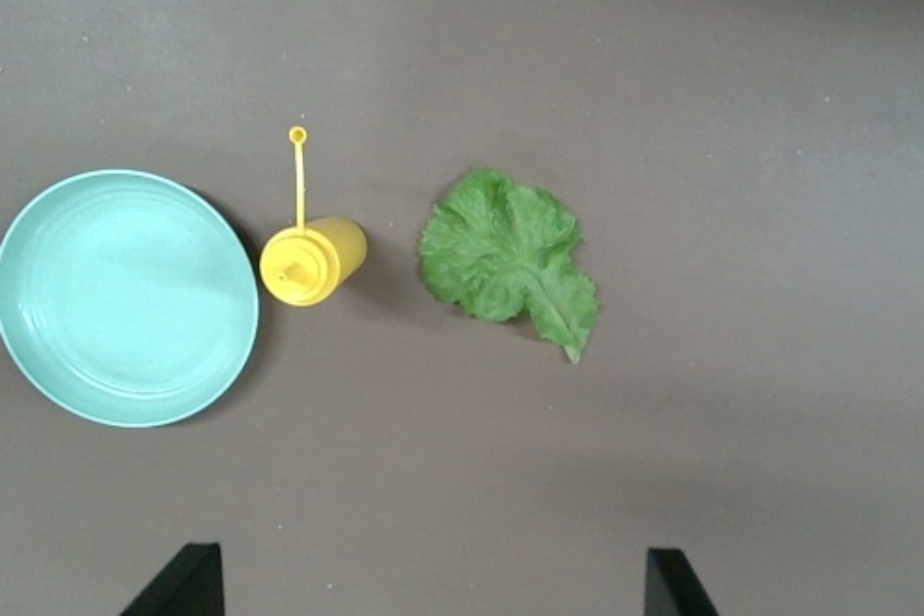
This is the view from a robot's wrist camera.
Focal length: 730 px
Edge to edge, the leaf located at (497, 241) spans 0.140 m.
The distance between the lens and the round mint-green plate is 0.560 m.
